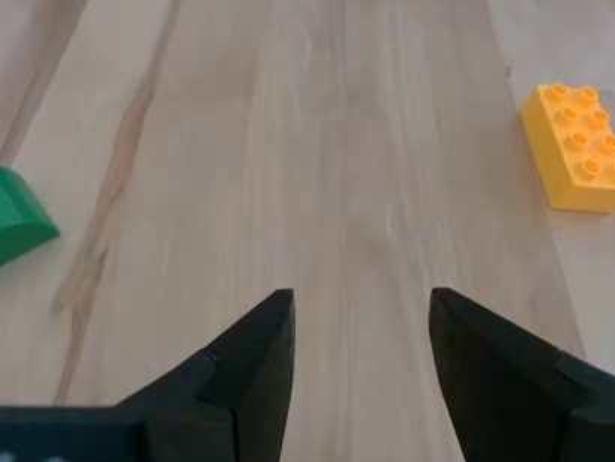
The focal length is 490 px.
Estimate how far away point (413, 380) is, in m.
0.163
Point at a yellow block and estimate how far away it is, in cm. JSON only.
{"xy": [587, 171], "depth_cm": 19.7}
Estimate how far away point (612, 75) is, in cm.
27.1
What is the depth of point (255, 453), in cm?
7.0
